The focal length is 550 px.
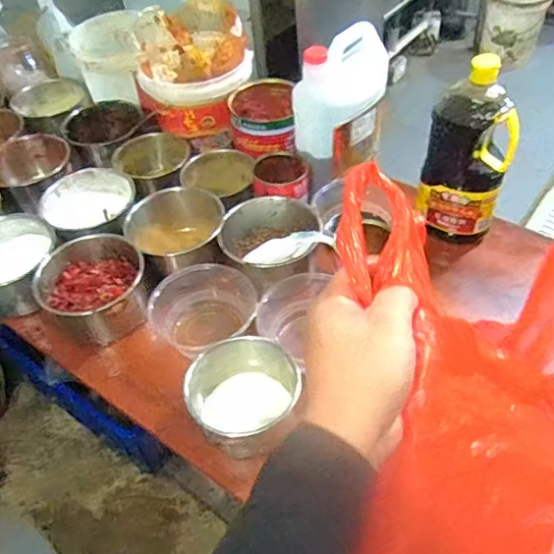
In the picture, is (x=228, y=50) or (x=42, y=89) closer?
(x=228, y=50)

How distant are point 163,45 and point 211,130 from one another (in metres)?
0.233

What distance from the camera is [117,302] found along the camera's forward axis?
0.874 m

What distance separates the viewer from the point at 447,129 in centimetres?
88.4

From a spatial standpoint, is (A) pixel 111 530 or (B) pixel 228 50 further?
(A) pixel 111 530

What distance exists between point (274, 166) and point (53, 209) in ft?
1.400

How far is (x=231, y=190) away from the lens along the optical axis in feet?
3.782

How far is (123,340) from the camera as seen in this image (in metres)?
0.923

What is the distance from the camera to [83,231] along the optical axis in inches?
39.86

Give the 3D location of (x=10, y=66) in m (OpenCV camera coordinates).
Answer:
(-0.695, -0.549, 1.428)

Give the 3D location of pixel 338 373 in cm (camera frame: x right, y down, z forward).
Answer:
(3.3, 5.2, 29.2)

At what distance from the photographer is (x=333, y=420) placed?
27.9 centimetres

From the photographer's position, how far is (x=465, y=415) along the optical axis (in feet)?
1.069

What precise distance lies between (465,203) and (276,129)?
384mm

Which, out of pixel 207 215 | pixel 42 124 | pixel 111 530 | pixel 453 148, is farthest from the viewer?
pixel 111 530

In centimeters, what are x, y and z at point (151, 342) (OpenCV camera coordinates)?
(-21.1, 11.0, 92.1)

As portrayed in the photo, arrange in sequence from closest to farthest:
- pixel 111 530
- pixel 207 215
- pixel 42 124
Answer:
pixel 207 215 → pixel 42 124 → pixel 111 530

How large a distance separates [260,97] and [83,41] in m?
0.484

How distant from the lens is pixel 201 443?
0.796m

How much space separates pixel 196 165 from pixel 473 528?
2.793ft

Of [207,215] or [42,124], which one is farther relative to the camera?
[42,124]

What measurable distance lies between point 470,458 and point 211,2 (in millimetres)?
1080

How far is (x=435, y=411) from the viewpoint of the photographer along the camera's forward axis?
0.315 metres
